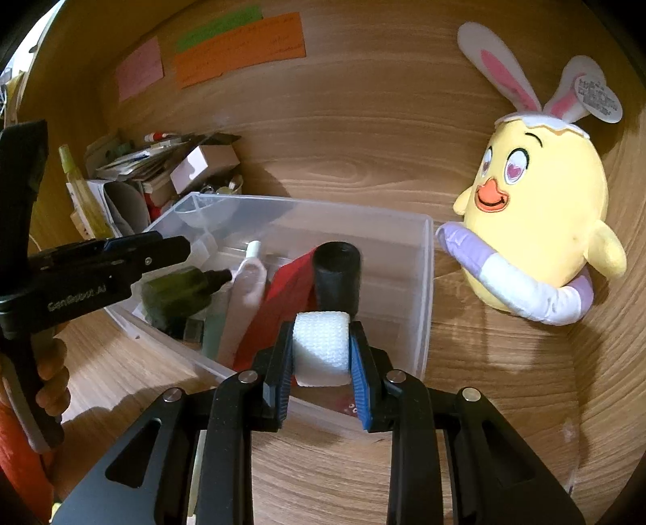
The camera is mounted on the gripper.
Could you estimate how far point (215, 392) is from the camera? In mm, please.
66mm.
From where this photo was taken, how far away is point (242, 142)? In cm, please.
30.9cm.
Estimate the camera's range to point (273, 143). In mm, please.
299mm.
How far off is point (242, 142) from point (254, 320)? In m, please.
0.252m.
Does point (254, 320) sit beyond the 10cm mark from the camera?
Yes.
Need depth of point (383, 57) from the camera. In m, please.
0.186m.
